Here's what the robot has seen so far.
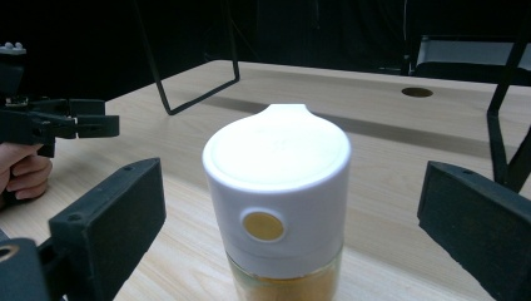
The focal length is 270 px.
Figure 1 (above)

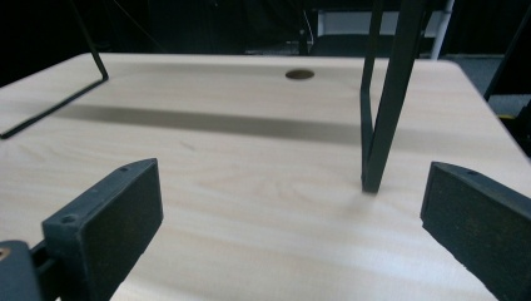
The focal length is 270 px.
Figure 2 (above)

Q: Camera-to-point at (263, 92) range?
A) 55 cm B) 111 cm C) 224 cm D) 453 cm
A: A)
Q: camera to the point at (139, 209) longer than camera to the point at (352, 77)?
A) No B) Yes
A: A)
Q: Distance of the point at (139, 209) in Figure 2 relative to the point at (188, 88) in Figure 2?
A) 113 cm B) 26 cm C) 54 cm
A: C)
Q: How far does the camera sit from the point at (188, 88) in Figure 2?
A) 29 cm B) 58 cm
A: B)
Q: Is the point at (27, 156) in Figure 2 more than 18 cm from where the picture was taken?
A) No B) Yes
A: B)
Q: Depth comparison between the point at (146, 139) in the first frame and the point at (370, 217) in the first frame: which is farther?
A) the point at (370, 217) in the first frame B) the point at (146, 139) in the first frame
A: B)
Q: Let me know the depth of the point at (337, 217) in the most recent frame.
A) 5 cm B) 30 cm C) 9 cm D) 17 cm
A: B)
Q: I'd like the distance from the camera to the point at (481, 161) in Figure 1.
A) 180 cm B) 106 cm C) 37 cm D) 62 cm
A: C)
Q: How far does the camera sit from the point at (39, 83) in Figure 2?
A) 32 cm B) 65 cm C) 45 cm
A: B)
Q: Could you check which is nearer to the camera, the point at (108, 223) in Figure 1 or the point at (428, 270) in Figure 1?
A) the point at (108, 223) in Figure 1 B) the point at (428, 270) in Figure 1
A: A)
